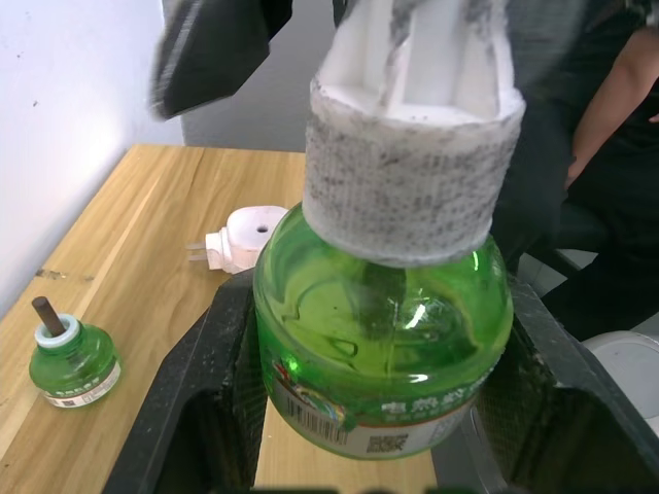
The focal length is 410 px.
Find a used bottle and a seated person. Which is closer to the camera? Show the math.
Used bottle: pixel (71, 360), depth ≈ 23.6 cm
Seated person: pixel (608, 154), depth ≈ 81.3 cm
Compare the depths: 23.6 < 81.3
Closer: used bottle
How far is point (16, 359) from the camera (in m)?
0.264
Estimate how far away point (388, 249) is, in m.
0.053
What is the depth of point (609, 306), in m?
0.883
